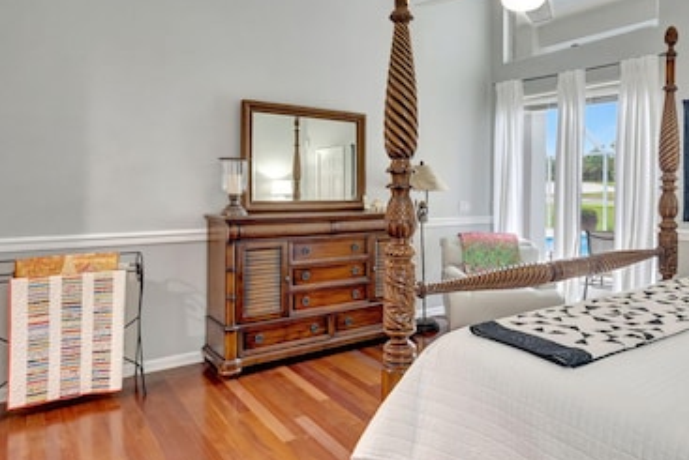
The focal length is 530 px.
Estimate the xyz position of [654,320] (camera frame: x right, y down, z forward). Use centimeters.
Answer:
(101, 30, 159)

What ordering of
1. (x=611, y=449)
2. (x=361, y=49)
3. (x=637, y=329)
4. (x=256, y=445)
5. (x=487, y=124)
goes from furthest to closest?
1. (x=487, y=124)
2. (x=361, y=49)
3. (x=256, y=445)
4. (x=637, y=329)
5. (x=611, y=449)

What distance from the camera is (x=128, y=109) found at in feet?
11.4

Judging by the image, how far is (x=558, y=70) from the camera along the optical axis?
431cm

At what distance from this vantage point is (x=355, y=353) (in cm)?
383

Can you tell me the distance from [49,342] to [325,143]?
2.07m

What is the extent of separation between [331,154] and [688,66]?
2.72 metres

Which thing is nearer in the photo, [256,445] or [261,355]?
[256,445]

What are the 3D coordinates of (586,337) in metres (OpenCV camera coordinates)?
(0.69, 0.31, 1.43)

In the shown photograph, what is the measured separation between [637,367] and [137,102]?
3.21 metres

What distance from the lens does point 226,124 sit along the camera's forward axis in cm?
376

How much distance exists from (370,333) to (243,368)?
927 millimetres

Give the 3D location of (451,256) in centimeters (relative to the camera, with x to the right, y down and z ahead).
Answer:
(91, 21, 429)

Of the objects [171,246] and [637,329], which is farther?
[171,246]

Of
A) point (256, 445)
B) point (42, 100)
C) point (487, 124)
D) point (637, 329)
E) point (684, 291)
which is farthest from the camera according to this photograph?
point (487, 124)

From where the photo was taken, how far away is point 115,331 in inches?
126

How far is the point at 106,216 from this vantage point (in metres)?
3.46

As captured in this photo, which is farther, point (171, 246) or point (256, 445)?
point (171, 246)

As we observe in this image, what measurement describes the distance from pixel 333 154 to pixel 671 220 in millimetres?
2416

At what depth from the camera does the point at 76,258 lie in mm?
3162

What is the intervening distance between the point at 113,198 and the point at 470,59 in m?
3.26

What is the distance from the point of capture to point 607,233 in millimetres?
4095

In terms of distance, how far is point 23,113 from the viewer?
3228 millimetres
